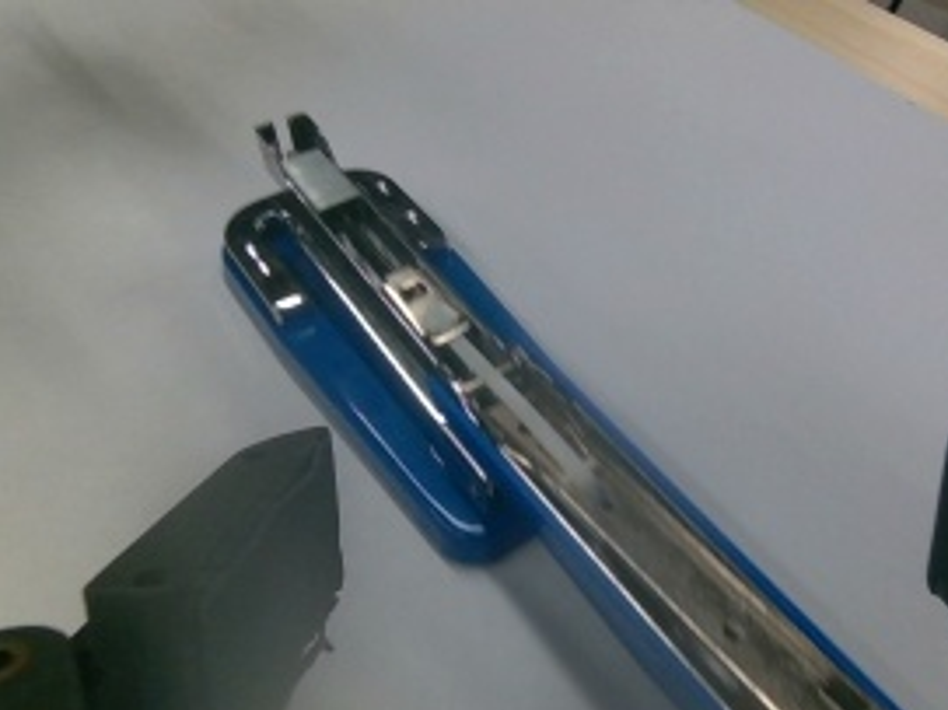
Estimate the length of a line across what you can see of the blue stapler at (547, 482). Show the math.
Physical size: about 4.5 cm
Edges: (466, 561), (610, 423)
Apparent size = sqrt((610 - 466)^2 + (561 - 423)^2) = 199 px
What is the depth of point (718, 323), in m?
0.223
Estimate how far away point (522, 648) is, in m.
0.162
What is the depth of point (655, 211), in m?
0.254
